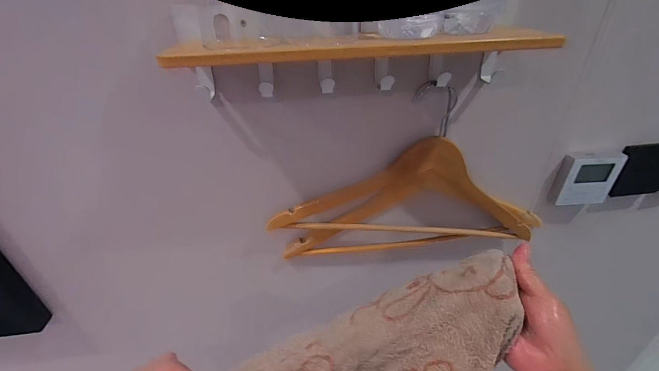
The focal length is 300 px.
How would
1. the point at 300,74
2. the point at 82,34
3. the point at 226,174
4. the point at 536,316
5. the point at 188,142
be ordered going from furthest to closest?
the point at 226,174 → the point at 188,142 → the point at 82,34 → the point at 300,74 → the point at 536,316

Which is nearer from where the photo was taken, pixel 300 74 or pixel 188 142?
pixel 300 74

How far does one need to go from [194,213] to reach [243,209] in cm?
11.2

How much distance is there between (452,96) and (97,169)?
0.54 meters

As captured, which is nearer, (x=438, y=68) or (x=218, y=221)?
(x=438, y=68)

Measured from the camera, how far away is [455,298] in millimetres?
299

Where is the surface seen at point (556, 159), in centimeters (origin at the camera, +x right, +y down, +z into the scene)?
(34.8, -4.0, 46.7)

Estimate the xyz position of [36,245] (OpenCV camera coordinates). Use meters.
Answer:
(-0.430, 0.088, 0.447)

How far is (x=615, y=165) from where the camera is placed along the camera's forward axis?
46.3 centimetres

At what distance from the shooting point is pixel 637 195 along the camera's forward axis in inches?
20.88

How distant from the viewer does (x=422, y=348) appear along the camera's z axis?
29.9cm

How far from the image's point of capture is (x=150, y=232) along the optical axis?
595 mm

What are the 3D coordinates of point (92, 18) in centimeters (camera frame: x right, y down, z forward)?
(-35.0, -24.7, 45.0)

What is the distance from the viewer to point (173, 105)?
588mm

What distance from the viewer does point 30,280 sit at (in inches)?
18.30

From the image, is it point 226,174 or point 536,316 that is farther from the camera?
point 226,174

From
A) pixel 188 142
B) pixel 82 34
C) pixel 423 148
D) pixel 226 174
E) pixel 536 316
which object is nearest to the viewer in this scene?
pixel 536 316

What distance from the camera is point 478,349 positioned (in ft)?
0.93

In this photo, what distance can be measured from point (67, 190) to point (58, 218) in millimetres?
43

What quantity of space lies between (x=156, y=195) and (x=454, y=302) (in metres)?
0.55

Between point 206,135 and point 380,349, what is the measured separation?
1.795 ft

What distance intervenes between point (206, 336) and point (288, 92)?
23.42 inches

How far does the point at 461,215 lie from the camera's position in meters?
0.52
